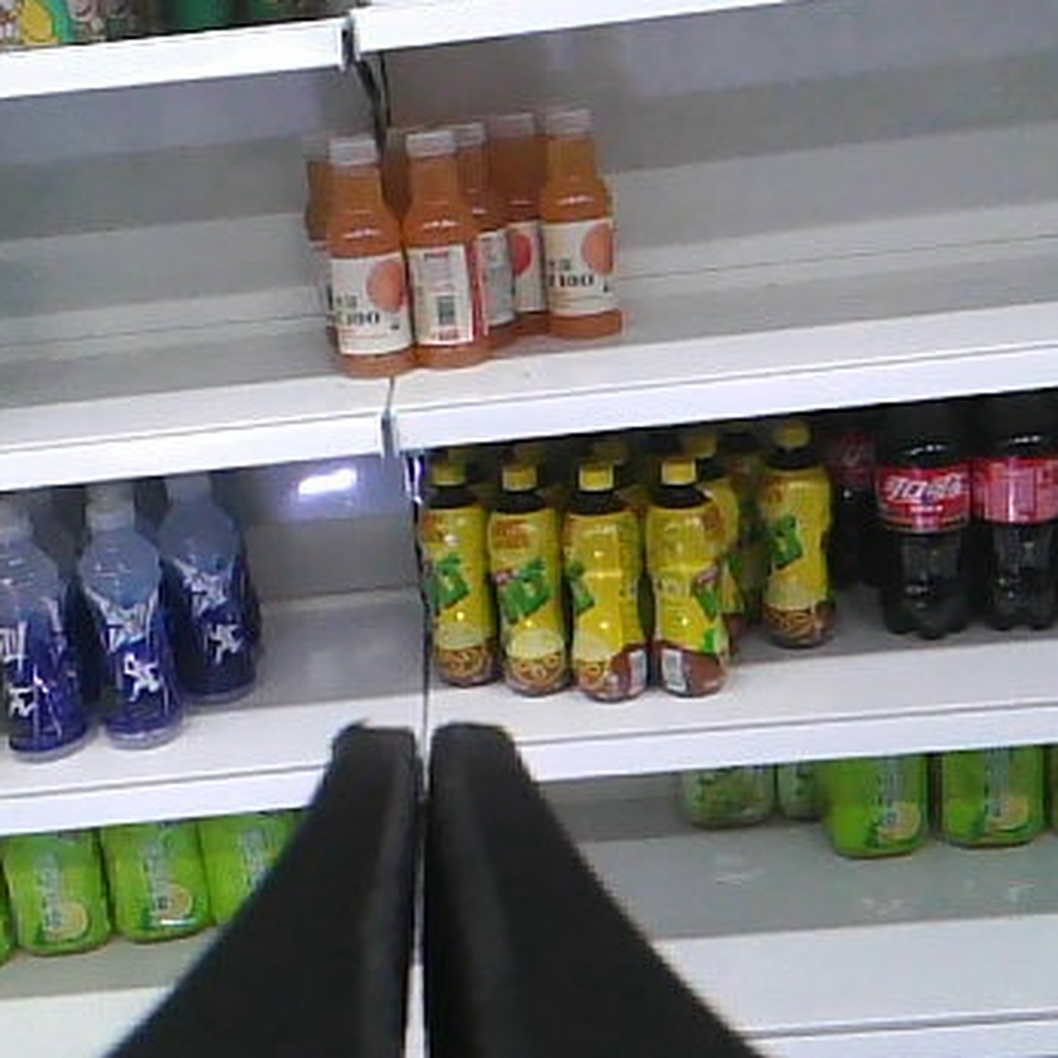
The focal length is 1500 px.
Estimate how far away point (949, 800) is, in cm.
143.9
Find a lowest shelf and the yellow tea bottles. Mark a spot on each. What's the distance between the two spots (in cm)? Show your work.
Lowest shelf: pixel (910, 940), depth ≈ 132.8 cm
Yellow tea bottles: pixel (608, 577), depth ≈ 125.0 cm
Offset across the image ≈ 42.4 cm
Depth offset = 132.8 - 125.0 = 7.8 cm
Straight-line distance = √(offset across the image² + depth offset²) = √(42.4² + 7.8²) = 43.1 cm
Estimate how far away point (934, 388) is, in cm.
112.2
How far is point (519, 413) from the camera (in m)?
1.143
